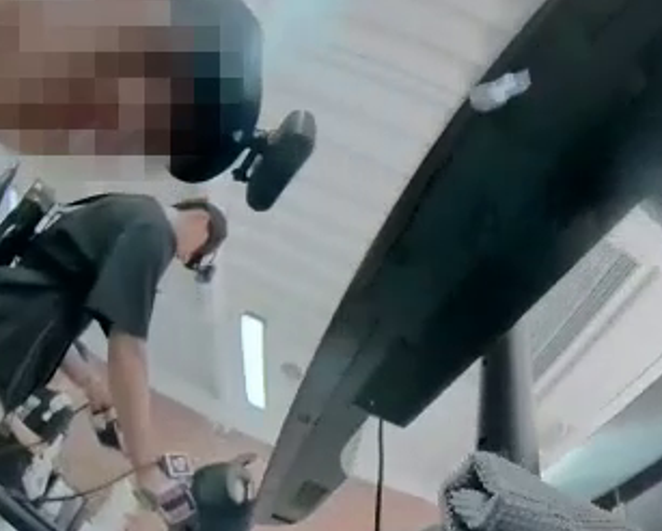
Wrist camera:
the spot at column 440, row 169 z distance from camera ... 14.5 centimeters
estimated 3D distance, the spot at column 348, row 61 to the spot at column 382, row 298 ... 248.8 centimeters
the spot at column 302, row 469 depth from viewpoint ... 32.7 centimeters
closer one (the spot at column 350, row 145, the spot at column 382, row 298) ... the spot at column 382, row 298
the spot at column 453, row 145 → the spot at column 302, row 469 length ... 34.5 centimeters
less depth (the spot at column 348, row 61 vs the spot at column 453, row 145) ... the spot at column 453, row 145
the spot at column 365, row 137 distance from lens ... 238.4 centimeters
